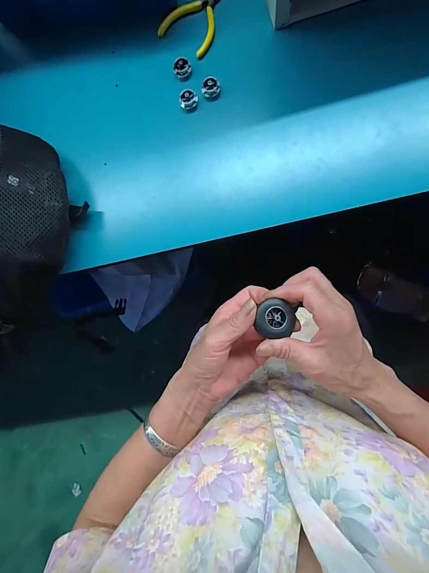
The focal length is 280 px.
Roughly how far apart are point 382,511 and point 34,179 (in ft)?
1.591

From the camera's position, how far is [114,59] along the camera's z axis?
0.427 meters

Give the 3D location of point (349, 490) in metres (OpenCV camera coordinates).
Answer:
(0.095, 0.144, 0.195)

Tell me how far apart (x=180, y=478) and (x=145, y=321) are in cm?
67.4

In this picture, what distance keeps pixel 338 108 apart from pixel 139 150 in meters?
0.280

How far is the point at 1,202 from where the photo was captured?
0.341 meters

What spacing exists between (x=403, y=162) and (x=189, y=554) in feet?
1.476

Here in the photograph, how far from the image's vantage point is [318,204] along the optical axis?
361 millimetres

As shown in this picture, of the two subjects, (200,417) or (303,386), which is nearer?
(200,417)

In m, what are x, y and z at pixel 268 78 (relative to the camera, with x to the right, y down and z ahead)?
(0.075, -0.288, 0.382)

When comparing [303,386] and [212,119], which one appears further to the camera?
[212,119]

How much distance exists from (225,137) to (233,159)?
35mm

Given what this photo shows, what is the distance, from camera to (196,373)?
27.2 cm

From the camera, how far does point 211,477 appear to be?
0.698 ft

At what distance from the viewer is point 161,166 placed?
401mm

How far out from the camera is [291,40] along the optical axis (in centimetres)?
38.1

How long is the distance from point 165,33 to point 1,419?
53.75 inches

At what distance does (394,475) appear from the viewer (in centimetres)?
20.3

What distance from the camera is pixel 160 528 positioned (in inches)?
7.64

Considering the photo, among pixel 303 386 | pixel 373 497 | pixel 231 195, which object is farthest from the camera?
pixel 231 195

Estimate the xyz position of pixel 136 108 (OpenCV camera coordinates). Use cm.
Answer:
(-11.7, -26.4, 41.2)

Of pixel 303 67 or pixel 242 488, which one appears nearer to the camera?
pixel 242 488

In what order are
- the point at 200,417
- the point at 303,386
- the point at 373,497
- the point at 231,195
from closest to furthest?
the point at 373,497 → the point at 200,417 → the point at 303,386 → the point at 231,195
